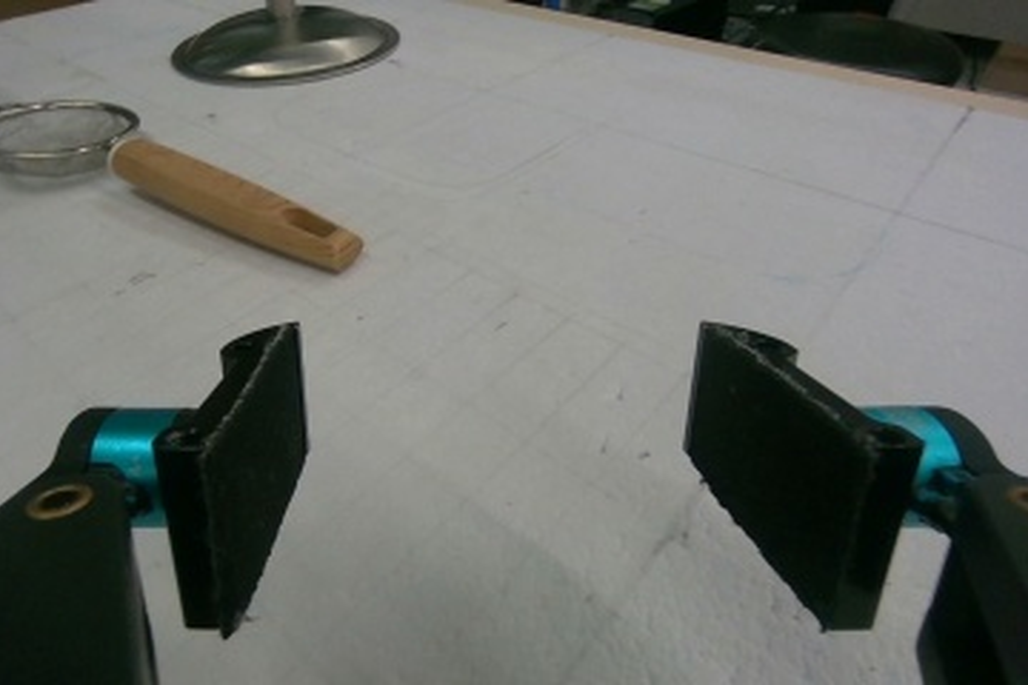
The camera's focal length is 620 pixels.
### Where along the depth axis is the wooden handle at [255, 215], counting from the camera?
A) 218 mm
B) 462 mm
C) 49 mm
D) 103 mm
A

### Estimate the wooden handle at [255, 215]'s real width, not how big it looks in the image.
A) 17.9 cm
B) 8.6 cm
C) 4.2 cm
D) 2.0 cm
D

